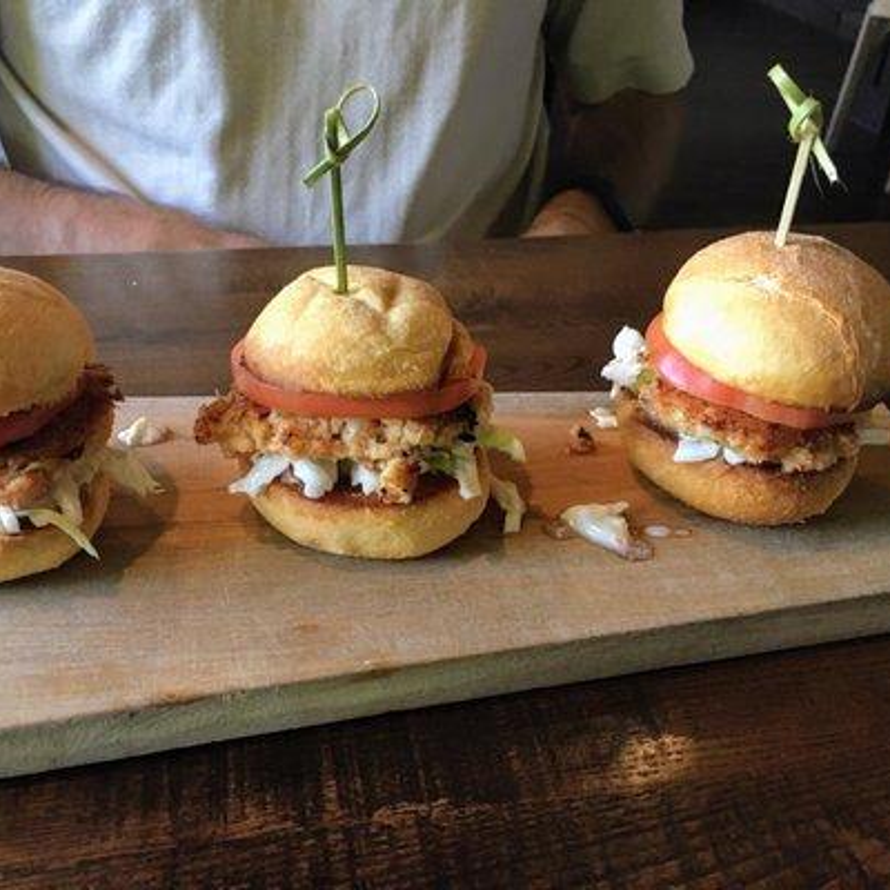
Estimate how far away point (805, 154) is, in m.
0.273
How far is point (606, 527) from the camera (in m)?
0.286
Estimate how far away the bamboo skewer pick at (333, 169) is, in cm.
24.6
